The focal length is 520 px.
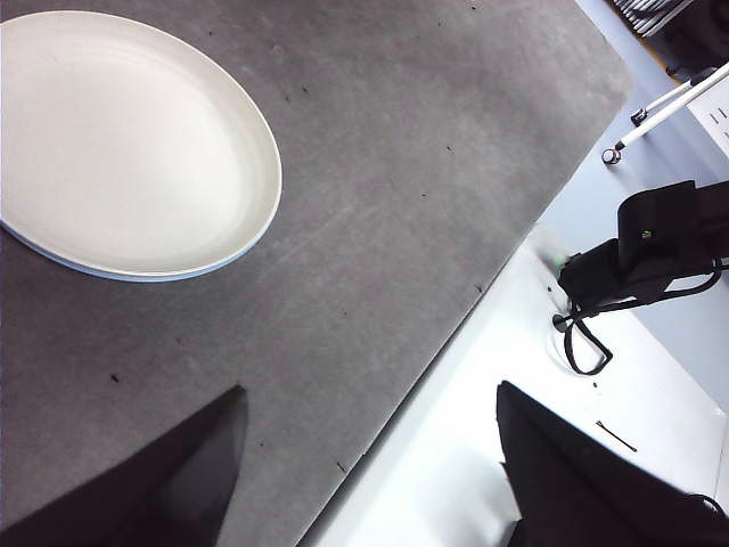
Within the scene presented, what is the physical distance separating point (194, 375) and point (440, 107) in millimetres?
393

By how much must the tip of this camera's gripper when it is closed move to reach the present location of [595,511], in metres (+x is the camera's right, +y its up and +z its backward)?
(0.032, -0.005, 0.047)

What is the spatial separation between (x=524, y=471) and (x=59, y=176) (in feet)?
1.12

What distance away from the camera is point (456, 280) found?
0.49 m

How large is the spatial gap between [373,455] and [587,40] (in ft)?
2.50

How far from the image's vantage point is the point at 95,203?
33.6 cm

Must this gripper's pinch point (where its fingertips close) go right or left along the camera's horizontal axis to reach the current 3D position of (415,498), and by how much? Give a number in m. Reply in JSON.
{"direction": "right", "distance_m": 0.030}

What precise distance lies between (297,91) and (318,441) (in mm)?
304

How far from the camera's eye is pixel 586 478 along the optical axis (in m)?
0.08

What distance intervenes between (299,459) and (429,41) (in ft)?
1.61

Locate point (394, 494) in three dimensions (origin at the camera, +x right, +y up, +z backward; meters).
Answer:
(0.016, -0.159, -0.375)

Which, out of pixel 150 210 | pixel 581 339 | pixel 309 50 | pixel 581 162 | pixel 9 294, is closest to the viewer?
pixel 9 294

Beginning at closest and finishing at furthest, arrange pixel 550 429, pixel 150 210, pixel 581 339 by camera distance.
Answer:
pixel 550 429 < pixel 150 210 < pixel 581 339

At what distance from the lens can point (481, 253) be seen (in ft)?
1.70

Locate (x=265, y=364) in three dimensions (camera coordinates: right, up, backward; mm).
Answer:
(-75, -63, -363)

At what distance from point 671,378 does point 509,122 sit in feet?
1.16

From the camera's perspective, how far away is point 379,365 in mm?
410

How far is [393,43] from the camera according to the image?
57.2cm

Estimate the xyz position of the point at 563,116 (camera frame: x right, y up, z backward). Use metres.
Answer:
(0.257, 0.213, -0.703)

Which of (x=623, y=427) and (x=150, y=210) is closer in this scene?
(x=150, y=210)

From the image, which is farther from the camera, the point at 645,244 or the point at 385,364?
the point at 645,244

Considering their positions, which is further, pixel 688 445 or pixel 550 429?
pixel 688 445

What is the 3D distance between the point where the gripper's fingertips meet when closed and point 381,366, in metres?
0.29

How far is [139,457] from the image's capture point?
8.8 centimetres

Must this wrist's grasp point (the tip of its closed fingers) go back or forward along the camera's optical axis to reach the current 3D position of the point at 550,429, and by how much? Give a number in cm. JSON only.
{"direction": "back", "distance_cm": 2.8}

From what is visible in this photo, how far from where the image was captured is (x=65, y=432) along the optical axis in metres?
0.29

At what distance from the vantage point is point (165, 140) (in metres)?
0.38
